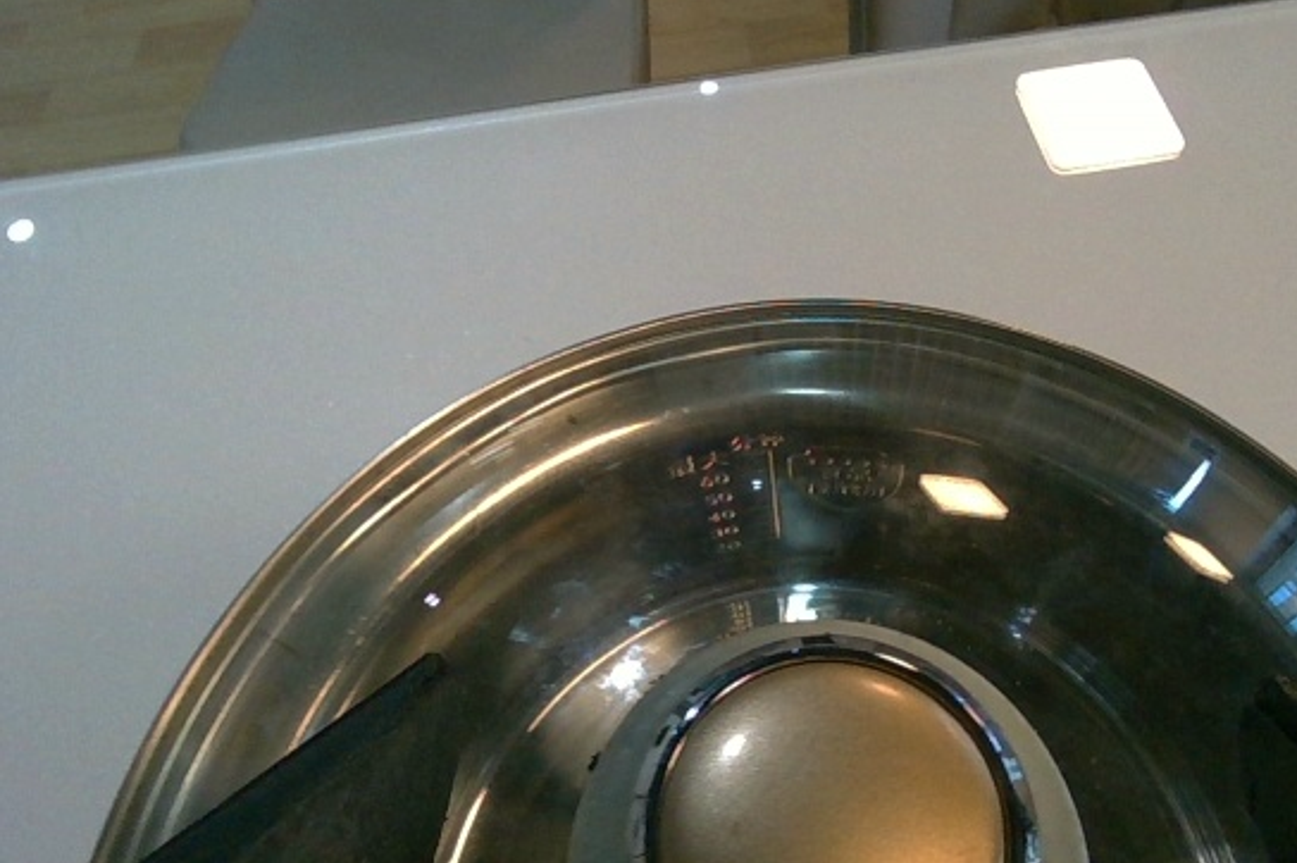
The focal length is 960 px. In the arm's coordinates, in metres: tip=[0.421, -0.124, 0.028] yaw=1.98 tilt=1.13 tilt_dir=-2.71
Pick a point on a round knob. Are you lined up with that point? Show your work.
Round knob: pixel (828, 835)
Going straight down, the gripper lands at: (839, 734)
Gap right in the image ~ -0.002 m
Gap up in the image ~ -0.011 m
Image right, in the arm's axes = (cos(yaw), sin(yaw)) = (cos(1.98), sin(1.98)) = (-0.398, 0.917)
Image up, in the arm's axes = (-sin(yaw), cos(yaw)) = (-0.917, -0.398)
Move = gap right * image right + gap up * image up = -0.002 * (-0.398, 0.917) + (-0.011) * (-0.917, -0.398) = (0.011, 0.003) m
Goal = tip + move = (0.421, -0.124) + (0.011, 0.003) = (0.432, -0.121) m
Length of the move = sqrt(0.011**2 + 0.003**2) = 0.011 m
Lined up (within 0.02 m)? 0.011 < 0.02, so yes
